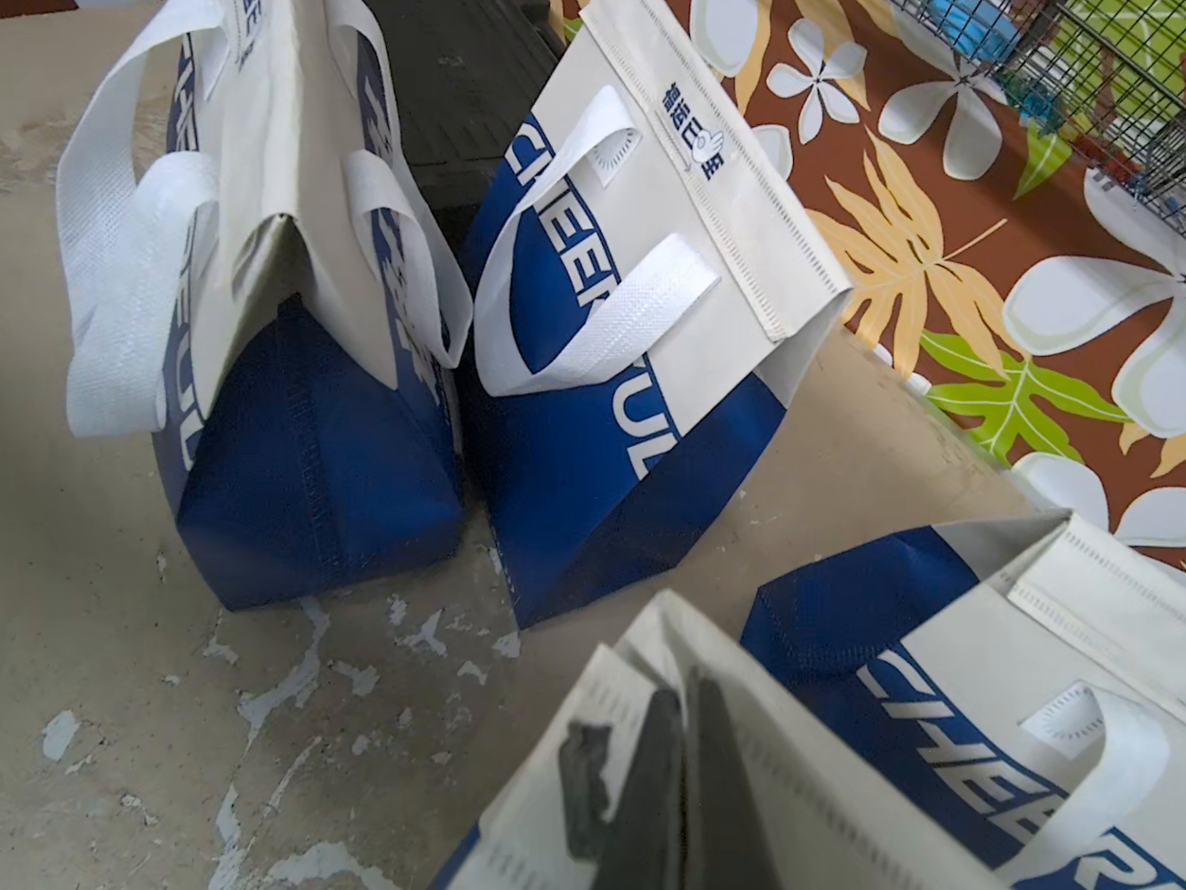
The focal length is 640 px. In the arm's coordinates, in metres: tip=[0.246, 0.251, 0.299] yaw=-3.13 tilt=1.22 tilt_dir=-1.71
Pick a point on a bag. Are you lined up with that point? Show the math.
Bag: pixel (658, 305)
Spot straight below the gripper: (444, 888)
Gap right in the picture ~ 0.016 m
Gap up in the picture ~ 0.153 m
Picture right, in the arm's axes = (cos(yaw), sin(yaw)) = (cos(-3.13), sin(-3.13)) = (-1.000, -0.012)
Picture up, in the arm's axes = (-sin(yaw), cos(yaw)) = (0.012, -1.000)
Move = gap right * picture right + gap up * picture up = 0.016 * (-1.000, -0.012) + 0.153 * (0.012, -1.000) = (-0.014, -0.153) m
New position = tip + move = (0.246, 0.251) + (-0.014, -0.153) = (0.232, 0.098) m
Length of the move = sqrt((-0.014)**2 + (-0.153)**2) = 0.154 m
Lined up (within 0.02 m)? 0.154 >= 0.02, so no
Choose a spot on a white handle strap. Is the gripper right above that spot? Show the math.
White handle strap: pixel (374, 186)
Spot straight below the gripper: (444, 888)
Gap right in the picture ~ -0.086 m
Gap up in the picture ~ 0.148 m
Picture right, in the arm's axes = (cos(yaw), sin(yaw)) = (cos(-3.13), sin(-3.13)) = (-1.000, -0.012)
Picture up, in the arm's axes = (-sin(yaw), cos(yaw)) = (0.012, -1.000)
Move = gap right * picture right + gap up * picture up = -0.086 * (-1.000, -0.012) + 0.148 * (0.012, -1.000) = (0.088, -0.147) m
New position = tip + move = (0.246, 0.251) + (0.088, -0.147) = (0.334, 0.104) m
Length of the move = sqrt(0.088**2 + (-0.147)**2) = 0.171 m
Lined up (within 0.02 m)? 0.171 >= 0.02, so no
